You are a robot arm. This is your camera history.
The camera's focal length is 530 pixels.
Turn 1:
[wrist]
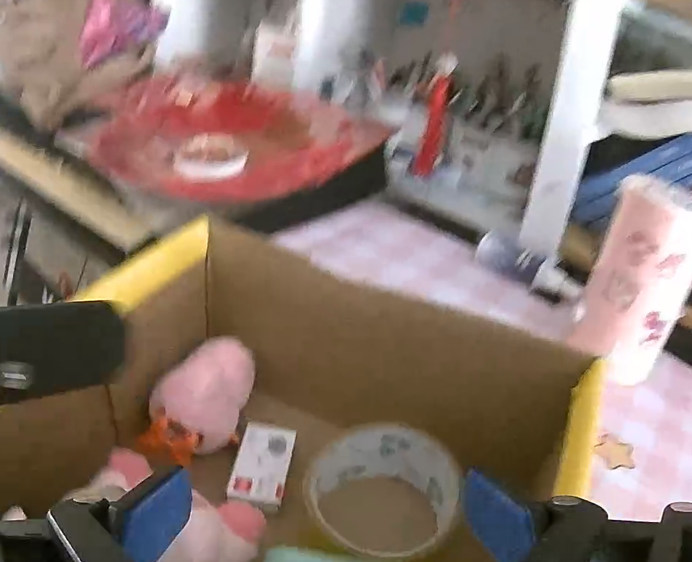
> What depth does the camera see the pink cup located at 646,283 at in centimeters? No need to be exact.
37 centimeters.
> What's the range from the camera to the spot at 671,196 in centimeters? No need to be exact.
37 centimeters.
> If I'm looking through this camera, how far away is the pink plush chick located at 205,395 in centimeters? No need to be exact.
29 centimeters.
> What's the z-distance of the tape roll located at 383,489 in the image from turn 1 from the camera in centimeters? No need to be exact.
30 centimeters.
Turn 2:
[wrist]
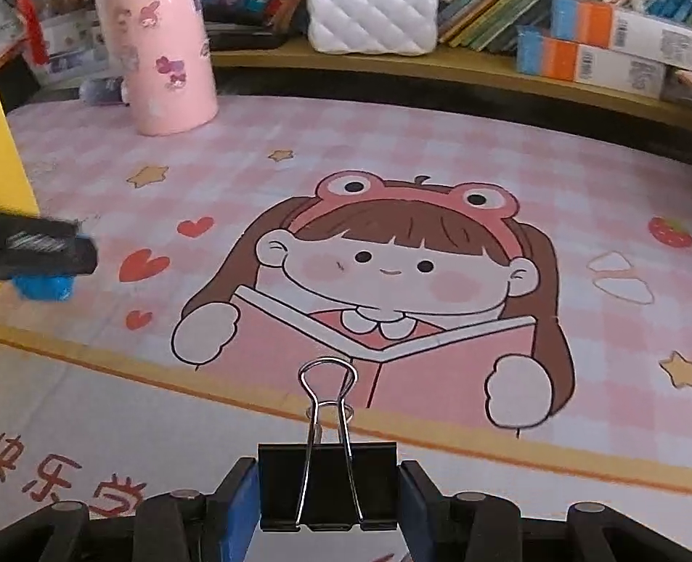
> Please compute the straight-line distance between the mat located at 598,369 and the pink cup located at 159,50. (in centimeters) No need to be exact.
43 centimeters.
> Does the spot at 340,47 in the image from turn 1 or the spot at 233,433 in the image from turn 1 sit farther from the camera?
The spot at 340,47 in the image from turn 1.
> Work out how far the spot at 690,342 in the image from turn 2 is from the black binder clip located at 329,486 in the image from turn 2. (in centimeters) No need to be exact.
25 centimeters.
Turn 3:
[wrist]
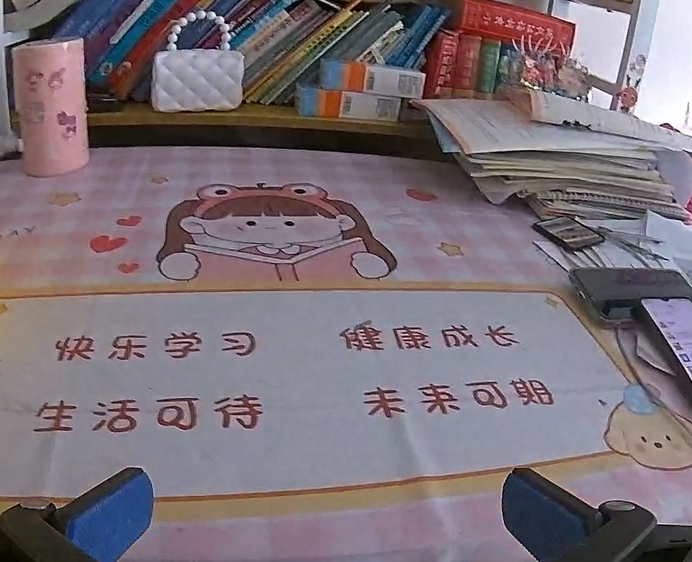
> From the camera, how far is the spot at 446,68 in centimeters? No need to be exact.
80 centimeters.
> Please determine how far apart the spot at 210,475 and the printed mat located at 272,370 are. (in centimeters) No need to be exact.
9 centimeters.
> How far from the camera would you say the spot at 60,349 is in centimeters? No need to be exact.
33 centimeters.
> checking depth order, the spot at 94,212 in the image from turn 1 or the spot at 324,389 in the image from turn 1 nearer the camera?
The spot at 324,389 in the image from turn 1.
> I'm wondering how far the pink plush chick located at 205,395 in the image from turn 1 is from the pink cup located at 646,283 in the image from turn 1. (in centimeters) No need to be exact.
33 centimeters.
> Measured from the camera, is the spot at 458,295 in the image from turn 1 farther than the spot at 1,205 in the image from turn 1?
No.
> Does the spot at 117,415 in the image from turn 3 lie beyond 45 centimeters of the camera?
No.
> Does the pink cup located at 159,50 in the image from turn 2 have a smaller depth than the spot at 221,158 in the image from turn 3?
Yes.
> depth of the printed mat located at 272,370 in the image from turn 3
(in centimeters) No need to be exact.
34 centimeters.
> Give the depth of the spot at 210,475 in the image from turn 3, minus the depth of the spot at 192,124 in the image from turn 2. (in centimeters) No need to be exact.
-23 centimeters.
